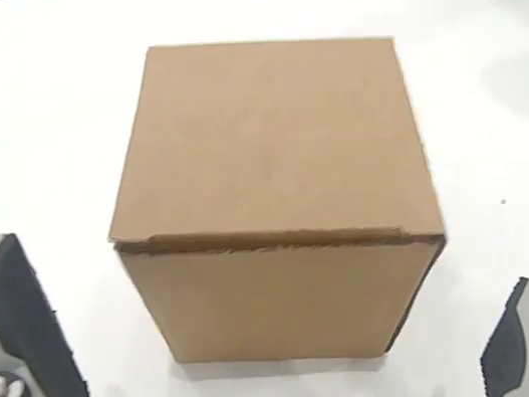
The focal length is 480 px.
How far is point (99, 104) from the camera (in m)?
0.27
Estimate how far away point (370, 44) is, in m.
0.15
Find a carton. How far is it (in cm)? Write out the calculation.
Location: (278, 205)
Edge pixels: (115, 207), (436, 195)
Apparent size = √((436 - 115)² + (207 - 195)²) = 321 px
Actual size ≈ 8.2 cm
Depth = focal length × actual size / apparent size = 480 × 8.2 / 321 = 12.3 cm
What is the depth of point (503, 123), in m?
0.25
